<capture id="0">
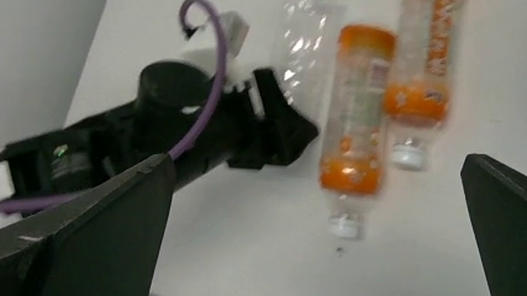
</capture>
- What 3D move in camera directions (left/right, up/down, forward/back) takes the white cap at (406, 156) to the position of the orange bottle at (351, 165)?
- 52 mm left, then 10 mm down, then 7 mm forward
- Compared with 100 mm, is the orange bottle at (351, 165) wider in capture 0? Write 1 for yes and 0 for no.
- 0
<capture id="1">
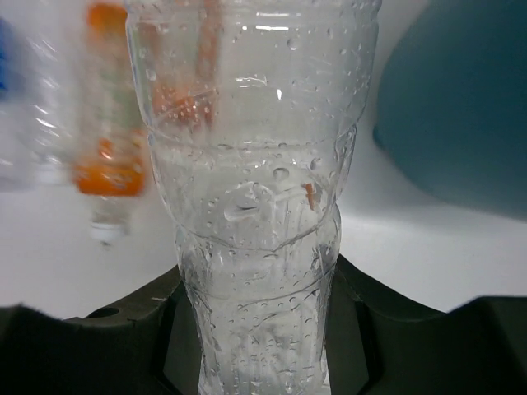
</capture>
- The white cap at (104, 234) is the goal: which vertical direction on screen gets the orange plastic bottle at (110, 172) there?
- down
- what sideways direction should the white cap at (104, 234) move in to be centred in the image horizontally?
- right
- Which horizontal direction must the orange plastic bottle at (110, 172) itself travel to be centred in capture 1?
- right
